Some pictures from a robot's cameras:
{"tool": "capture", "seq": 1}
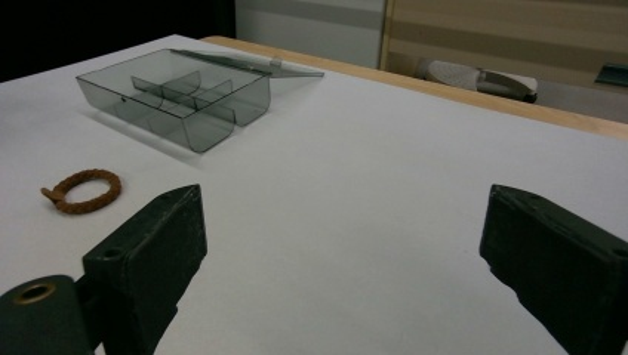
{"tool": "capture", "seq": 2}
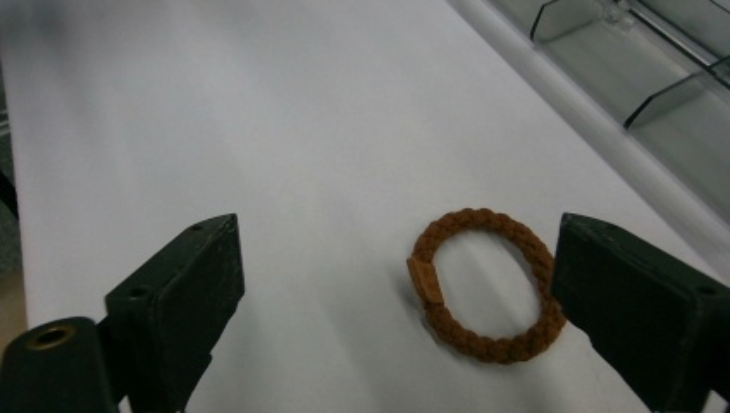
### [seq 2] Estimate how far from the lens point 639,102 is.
15.9 cm

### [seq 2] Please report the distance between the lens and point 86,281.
13.5 cm

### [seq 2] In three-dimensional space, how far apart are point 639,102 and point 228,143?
17.7 cm

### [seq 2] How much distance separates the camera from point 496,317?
12.5 cm

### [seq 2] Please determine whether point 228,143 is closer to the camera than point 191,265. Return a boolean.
false

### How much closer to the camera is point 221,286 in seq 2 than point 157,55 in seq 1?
34.4 cm

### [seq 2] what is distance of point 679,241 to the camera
13.5 cm

